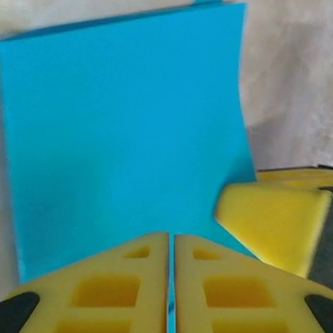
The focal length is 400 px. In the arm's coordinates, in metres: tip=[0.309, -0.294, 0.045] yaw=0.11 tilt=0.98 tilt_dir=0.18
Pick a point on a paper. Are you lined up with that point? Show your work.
Paper: pixel (117, 136)
Spot straight below the gripper: (94, 214)
Offset right in the image ≈ 0.010 m
Offset up in the image ≈ 0.020 m
Image right, in the arm's axes = (cos(yaw), sin(yaw)) = (cos(0.11), sin(0.11)) = (0.994, 0.110)
Image up, in the arm's axes = (-sin(yaw), cos(yaw)) = (-0.110, 0.994)
Move = offset right × image right + offset up × image up = 0.010 × (0.994, 0.110) + 0.020 × (-0.110, 0.994) = (0.008, 0.021) m
Target = tip + move = (0.309, -0.294) + (0.008, 0.021) = (0.317, -0.273) m
Length of the move = √(0.008² + 0.021²) = 0.022 m
Lined up (within 0.02 m)? 0.022 ≥ 0.02, so no
